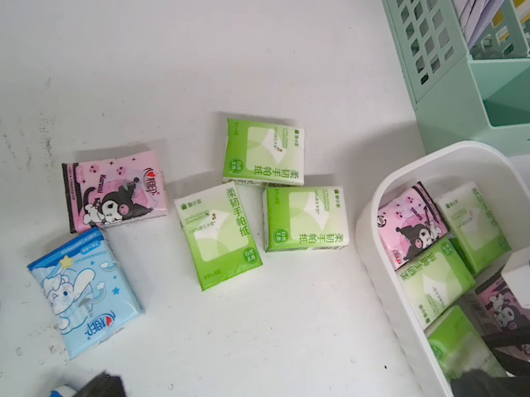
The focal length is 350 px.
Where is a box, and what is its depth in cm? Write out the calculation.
Position in the image: (304, 212)
Endpoints: (263, 219), (346, 218)
Size in the image = √((346 - 263)² + (219 - 218)²) = 83 px
True size ≈ 7.4 cm
Depth = focal length × true size / size in the image = 350 × 7.4 / 83 = 31.2 cm
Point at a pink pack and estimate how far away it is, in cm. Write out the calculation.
Position in the image: (116, 190)
Endpoints: (110, 159), (119, 222)
Size in the image = √((119 - 110)² + (222 - 159)²) = 64 px
True size ≈ 4.9 cm
Depth = focal length × true size / size in the image = 350 × 4.9 / 64 = 26.8 cm
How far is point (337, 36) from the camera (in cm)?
41.1
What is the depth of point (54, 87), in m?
0.32
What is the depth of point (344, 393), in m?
0.31
